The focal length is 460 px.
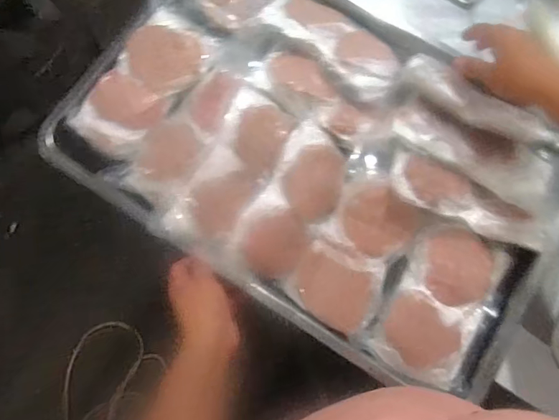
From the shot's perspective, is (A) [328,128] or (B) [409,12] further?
(B) [409,12]

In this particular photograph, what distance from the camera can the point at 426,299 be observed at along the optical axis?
498mm

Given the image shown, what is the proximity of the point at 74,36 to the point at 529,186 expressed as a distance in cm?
138.3

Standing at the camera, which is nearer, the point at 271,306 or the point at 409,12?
the point at 271,306

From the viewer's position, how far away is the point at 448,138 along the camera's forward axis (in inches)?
20.61

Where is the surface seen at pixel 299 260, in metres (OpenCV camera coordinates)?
(0.025, 0.055, 0.519)

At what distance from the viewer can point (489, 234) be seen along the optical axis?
1.631 ft

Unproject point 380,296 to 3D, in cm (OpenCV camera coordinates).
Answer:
(11.4, 9.5, 51.4)

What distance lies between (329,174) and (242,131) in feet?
0.373

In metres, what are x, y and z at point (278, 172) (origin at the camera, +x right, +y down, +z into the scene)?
(0.000, -0.043, 0.522)

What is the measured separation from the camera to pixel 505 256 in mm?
514

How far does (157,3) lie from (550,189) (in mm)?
545

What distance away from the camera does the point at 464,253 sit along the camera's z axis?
507 millimetres

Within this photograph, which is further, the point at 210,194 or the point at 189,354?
the point at 210,194

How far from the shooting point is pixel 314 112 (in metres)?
0.553

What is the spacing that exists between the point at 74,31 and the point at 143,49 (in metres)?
1.002

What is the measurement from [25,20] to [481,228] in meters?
1.402

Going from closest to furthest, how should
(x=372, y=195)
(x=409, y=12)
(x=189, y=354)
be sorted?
(x=189, y=354) < (x=372, y=195) < (x=409, y=12)

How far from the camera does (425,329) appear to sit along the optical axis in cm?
49.0

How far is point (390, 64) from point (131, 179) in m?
0.346

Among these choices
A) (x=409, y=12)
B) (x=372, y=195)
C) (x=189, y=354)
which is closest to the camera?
(x=189, y=354)

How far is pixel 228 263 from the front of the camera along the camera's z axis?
1.701ft

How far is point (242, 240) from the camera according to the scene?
0.518m
